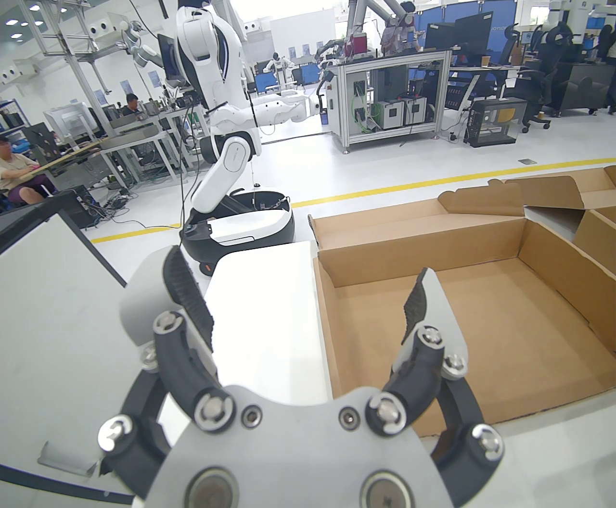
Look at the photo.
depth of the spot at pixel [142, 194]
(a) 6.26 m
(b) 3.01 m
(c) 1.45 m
b
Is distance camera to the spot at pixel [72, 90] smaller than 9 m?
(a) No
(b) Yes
b
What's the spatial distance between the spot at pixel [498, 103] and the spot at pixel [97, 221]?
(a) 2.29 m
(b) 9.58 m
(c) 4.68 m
c
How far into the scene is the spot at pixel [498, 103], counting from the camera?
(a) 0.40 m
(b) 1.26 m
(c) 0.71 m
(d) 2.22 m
d
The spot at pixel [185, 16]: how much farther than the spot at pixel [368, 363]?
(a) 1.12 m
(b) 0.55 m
b
